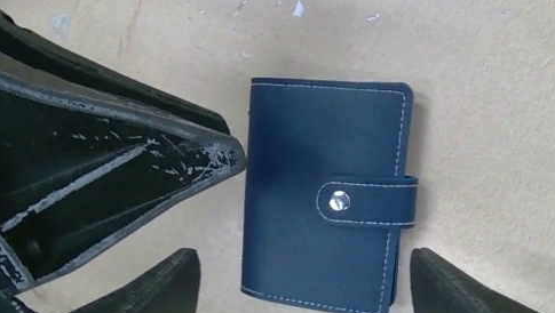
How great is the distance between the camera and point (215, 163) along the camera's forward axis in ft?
0.568

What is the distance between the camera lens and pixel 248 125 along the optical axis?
240mm

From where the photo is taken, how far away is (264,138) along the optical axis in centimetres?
23.5

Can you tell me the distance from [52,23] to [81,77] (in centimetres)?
16.7

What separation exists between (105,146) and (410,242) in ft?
0.452

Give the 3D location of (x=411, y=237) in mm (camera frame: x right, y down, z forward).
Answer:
(61, 37, 222)

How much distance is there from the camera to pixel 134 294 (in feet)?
0.344

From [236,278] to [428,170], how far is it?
115 millimetres

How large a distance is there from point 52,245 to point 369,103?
133mm

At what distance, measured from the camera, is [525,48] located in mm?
201

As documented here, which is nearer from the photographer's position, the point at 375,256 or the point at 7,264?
the point at 7,264

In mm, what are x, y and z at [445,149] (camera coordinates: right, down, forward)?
(74, -3, 215)

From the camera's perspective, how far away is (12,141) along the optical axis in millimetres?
144

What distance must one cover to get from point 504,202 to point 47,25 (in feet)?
0.894

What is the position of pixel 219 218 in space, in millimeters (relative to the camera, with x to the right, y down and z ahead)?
(-31, 33, 265)

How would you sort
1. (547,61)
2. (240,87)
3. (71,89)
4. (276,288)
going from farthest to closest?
(240,87) > (276,288) > (547,61) > (71,89)

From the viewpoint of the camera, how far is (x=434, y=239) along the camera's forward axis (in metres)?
0.218

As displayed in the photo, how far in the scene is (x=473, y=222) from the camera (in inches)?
8.28

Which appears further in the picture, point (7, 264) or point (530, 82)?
point (530, 82)

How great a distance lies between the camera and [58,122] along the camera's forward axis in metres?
0.147

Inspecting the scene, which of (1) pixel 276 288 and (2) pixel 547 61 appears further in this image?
(1) pixel 276 288

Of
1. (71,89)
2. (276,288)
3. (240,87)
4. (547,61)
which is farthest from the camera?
(240,87)

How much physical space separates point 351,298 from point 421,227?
45 millimetres
